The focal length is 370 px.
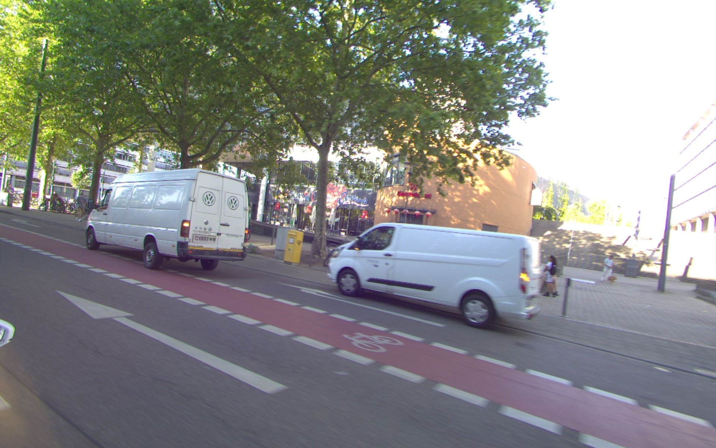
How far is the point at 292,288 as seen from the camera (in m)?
9.66

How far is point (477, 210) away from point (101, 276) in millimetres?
33996

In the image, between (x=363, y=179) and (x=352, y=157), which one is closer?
(x=363, y=179)

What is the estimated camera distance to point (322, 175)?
18.2 m

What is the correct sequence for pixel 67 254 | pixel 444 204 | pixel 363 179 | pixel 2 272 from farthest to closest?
pixel 444 204 > pixel 363 179 > pixel 67 254 > pixel 2 272

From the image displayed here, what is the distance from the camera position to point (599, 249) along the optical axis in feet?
132

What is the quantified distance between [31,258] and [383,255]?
28.2 ft

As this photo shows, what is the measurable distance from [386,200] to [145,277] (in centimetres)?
3274

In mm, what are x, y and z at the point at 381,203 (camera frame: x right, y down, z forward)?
(2467, -3271, 41107)

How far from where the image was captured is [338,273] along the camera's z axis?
9.70 m

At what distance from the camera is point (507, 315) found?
24.3 feet

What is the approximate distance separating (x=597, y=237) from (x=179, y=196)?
4978 cm

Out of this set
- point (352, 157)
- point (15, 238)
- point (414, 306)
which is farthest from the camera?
point (352, 157)

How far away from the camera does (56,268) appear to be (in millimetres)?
8108

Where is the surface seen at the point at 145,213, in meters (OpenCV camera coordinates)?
(-5.75, -0.54, 9.88)

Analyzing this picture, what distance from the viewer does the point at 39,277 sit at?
6.95m

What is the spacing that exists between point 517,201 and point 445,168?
26.8m

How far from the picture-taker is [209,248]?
8994mm

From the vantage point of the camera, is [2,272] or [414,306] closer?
[2,272]

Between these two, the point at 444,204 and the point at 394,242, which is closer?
the point at 394,242

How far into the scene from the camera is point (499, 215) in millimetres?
38614

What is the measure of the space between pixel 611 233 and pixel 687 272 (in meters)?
16.4

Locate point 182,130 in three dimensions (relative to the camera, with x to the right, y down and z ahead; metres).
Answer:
(-11.19, -6.30, 23.18)
